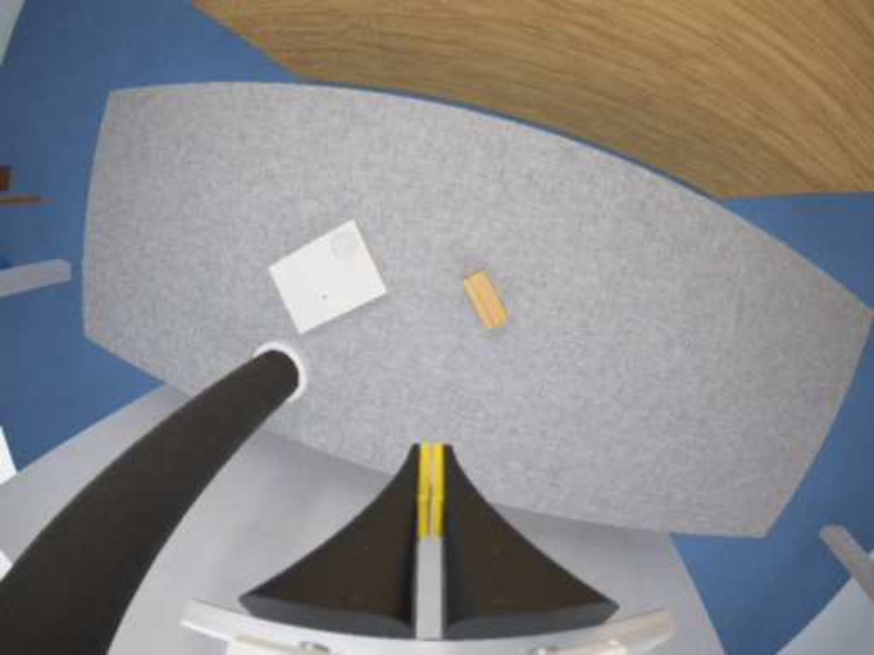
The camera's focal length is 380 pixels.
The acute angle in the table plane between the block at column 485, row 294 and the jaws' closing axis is 60°.
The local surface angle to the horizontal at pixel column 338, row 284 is 0°.
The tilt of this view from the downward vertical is 16°.
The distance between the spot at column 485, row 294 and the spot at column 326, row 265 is 19.9 cm.
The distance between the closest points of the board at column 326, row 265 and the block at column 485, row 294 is 9.2 cm.
